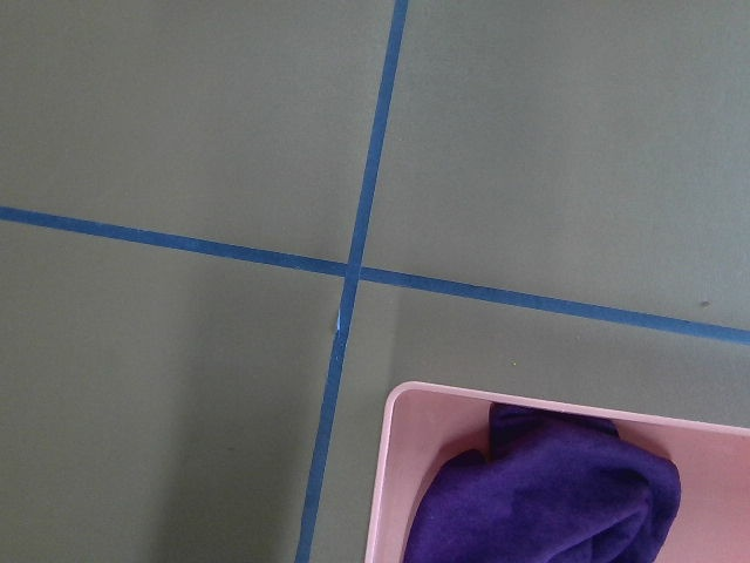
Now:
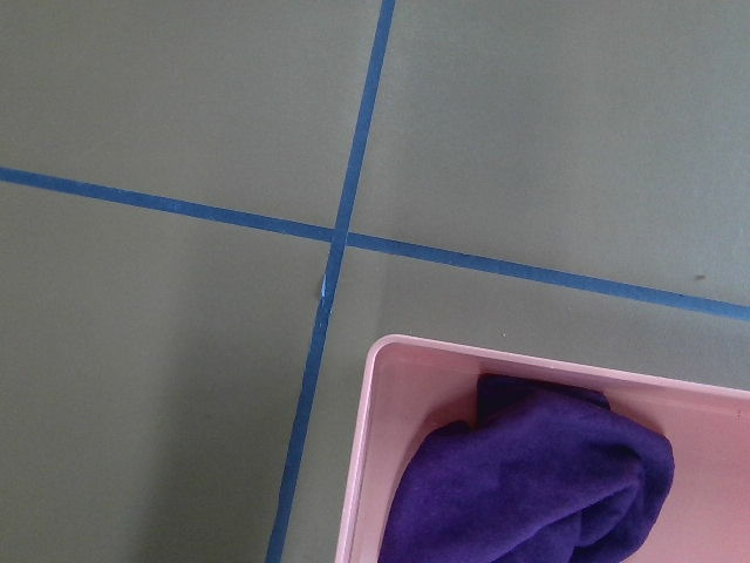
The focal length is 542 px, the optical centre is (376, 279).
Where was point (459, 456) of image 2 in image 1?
[474, 487]
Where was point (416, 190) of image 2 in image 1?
[426, 224]
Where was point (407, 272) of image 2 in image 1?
[419, 305]
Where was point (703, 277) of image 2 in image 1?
[708, 303]
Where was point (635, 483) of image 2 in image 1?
[644, 509]
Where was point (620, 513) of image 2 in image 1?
[629, 537]
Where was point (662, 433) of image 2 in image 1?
[669, 458]
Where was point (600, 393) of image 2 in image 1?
[608, 421]
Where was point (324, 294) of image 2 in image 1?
[339, 328]
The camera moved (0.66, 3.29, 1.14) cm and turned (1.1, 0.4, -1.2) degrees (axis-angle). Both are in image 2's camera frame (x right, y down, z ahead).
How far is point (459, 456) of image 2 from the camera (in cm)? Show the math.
Same point in image 1: (474, 487)
Lens distortion: small
Corrected for the turn = (474, 487) rotated by (-1.1, -0.4, 1.2) degrees = (466, 501)
Shift in y = 501 - 456 = 45 px
Pixels from centre = 501 - 279 = 222 px
Depth = (focal length * move down - pixels from centre * move ahead) / shift = (542 * 3.29 - 222 * 1.14) / 45 = (1783.18 - 253.08) / 45 = 1530.1 / 45 = 34.0 cm
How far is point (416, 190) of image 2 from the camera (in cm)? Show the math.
Same point in image 1: (426, 224)
Lens distortion: small
Corrected for the turn = (426, 224) rotated by (-1.1, -0.4, 1.2) degrees = (423, 236)
Shift in y = 236 - 190 = 46 px
Pixels from centre = 236 - 279 = -43 px
Depth = (focal length * move down - pixels from centre * move ahead) / shift = (542 * 3.29 - (-43) * 1.14) / 46 = (1783.18 - (-49.02)) / 46 = 1832.2 / 46 = 39.8 cm
